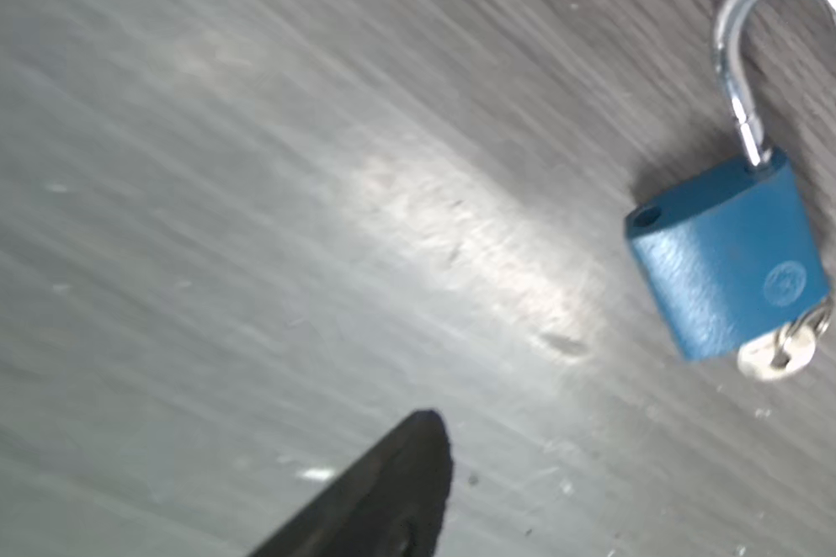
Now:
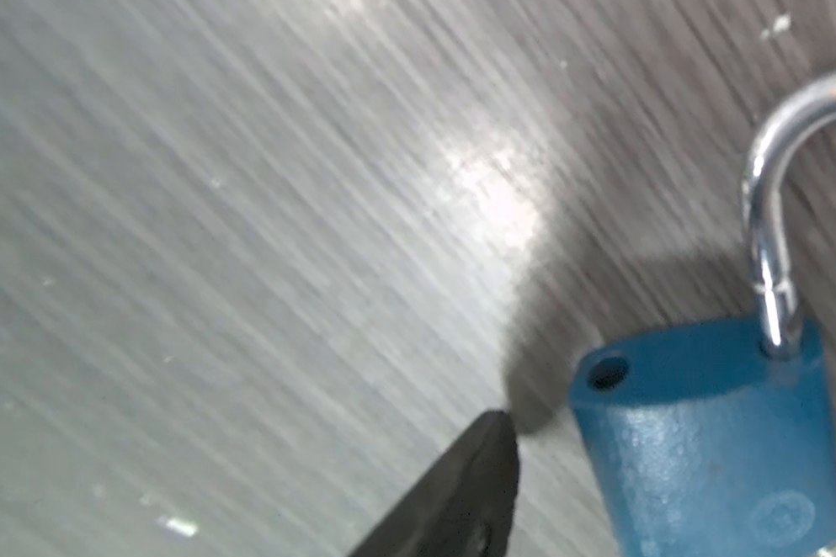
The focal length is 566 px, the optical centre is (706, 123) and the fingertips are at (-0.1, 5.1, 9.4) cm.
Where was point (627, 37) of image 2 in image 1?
out of view
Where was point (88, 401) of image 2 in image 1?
[227, 382]
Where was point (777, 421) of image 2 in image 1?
[767, 212]
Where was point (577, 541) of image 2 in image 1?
[642, 379]
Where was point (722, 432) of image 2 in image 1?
[731, 227]
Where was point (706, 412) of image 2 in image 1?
[718, 216]
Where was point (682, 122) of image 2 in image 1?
[663, 29]
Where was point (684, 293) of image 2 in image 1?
[687, 156]
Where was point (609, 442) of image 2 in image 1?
[657, 264]
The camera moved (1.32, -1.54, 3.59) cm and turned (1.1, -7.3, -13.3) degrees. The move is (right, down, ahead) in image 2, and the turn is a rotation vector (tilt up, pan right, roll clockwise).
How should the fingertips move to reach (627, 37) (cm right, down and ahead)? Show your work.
Match in image 1: out of view, so can't triangulate
Depth by eye ~ 7.5 cm
Right of the camera = (x - centre x) * depth / focal length = (627 - 706) * 7.5 / 566 = -1.0 cm
Down from the camera = (y - centre y) * depth / focal length = (37 - 123) * 7.5 / 566 = -1.1 cm
Offset = (right, down, depth) - fingertips = (-1.0, -1.1, 7.5) - (-0.1, 5.1, 9.4) = (-0.9, -6.2, -1.9) cm
Between the fingers? no
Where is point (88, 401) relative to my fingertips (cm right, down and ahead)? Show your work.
Match in image 1: (227, 382)
Lens distortion: small
Without the rotation = (227, 382) rotated by (-1.1, 7.3, 13.3) degrees = (294, 270)
Disparity in x = 294 - 88 = 206 px
Pixels from centre = 294 - 706 = -412 px
Depth = (focal length * move right - pixels from centre * move ahead) / disparity = (566 * 1.32 - (-412) * 3.59) / 206 = (747.12 - (-1479.08)) / 206 = 2226.2 / 206 = 10.8 cm
Right of the camera ~ -11.8 cm
Down from the camera ~ 5.0 cm
Offset = (right, down, depth) - fingertips = (-11.8, 5.0, 10.8) - (-0.1, 5.1, 9.4) = (-11.7, -0.1, 1.4) cm
Between the fingers? no
